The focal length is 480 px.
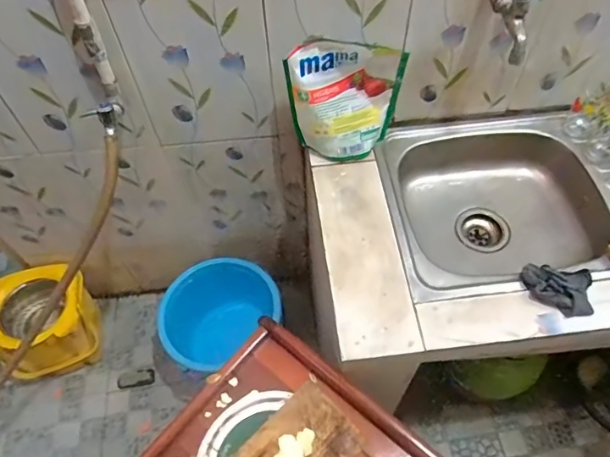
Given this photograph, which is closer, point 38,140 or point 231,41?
point 231,41

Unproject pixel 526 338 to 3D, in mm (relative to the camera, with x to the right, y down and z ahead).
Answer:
(346, 171, 741)

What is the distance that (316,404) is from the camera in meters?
0.562

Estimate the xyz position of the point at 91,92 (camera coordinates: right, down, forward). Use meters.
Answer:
(-0.392, -0.250, 0.886)

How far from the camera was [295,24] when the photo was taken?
31.53 inches

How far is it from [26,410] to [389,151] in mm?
1225

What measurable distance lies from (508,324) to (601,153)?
1.482 feet

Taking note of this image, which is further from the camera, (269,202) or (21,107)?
(269,202)

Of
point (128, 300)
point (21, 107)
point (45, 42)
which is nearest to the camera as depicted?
point (45, 42)

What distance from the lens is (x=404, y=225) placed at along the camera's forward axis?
2.855ft

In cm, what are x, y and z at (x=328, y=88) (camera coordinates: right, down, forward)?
(4.2, -24.9, 84.6)

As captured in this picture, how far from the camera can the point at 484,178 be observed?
105.2cm

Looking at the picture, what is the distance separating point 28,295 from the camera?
1.381 m

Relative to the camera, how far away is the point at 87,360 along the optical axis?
1437 millimetres

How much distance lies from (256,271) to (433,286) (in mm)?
556

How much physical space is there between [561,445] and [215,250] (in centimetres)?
108.8

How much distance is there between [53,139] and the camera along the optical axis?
0.964 metres

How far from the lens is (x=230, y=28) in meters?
0.798

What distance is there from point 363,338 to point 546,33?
2.107ft

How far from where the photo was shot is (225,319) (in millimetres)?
1228

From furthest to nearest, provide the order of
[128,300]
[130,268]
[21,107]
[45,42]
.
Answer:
[128,300]
[130,268]
[21,107]
[45,42]

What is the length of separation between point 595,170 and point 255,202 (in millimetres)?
747

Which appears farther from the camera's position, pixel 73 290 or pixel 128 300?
pixel 128 300
